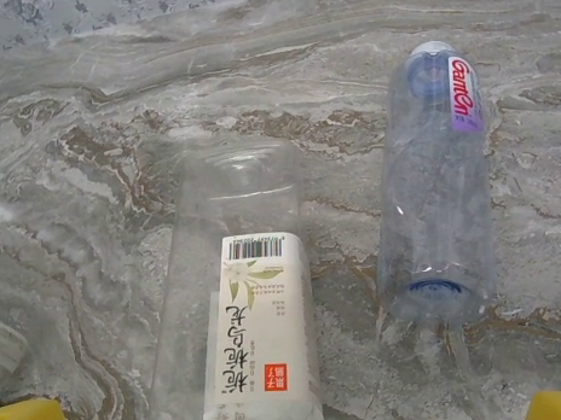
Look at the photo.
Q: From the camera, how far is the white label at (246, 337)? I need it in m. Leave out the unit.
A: 0.195
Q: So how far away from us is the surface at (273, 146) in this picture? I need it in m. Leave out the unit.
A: 0.340
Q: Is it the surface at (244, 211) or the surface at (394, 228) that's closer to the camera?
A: surface at (394, 228)
